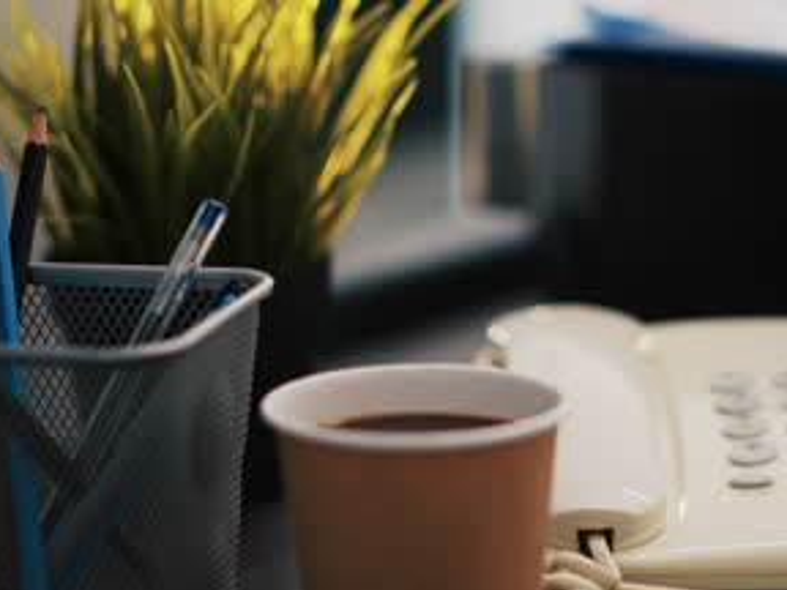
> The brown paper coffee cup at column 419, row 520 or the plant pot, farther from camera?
The plant pot
